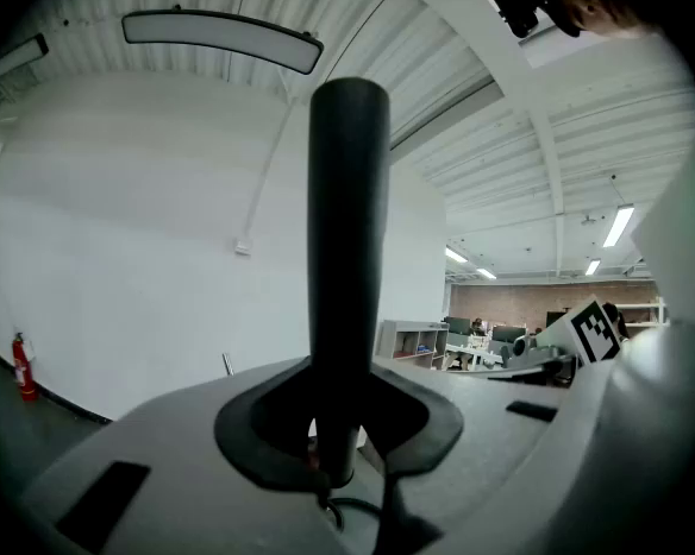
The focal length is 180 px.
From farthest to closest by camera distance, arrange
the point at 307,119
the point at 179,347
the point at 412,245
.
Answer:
1. the point at 412,245
2. the point at 307,119
3. the point at 179,347

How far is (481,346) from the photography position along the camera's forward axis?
2.977 meters

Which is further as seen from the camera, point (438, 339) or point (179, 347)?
point (438, 339)

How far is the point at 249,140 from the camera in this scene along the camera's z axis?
0.875 meters

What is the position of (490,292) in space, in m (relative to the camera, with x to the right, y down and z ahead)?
(4.756, 0.532, 5.128)

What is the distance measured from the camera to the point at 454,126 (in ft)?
3.564

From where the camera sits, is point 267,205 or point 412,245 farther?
point 412,245

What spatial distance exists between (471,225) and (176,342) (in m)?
3.802

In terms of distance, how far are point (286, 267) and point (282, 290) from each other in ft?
0.442

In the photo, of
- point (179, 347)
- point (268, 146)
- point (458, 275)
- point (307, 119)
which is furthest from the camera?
point (458, 275)

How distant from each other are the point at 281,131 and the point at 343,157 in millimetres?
1425

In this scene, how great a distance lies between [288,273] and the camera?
102.1 centimetres

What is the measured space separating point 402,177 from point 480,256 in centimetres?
375.7

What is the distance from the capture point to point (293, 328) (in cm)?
102.9

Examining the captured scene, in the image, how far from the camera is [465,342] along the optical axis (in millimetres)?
3254

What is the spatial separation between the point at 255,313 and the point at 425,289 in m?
1.524

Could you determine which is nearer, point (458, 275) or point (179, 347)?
point (179, 347)

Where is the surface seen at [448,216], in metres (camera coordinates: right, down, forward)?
(1.609, -0.956, 2.592)

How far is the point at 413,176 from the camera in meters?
1.734

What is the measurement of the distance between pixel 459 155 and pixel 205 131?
2082mm

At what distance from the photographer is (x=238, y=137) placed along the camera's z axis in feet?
2.746

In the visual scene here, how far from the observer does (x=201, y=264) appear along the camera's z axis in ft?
2.519

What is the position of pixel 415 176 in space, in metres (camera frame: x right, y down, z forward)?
(0.763, -1.106, 1.760)
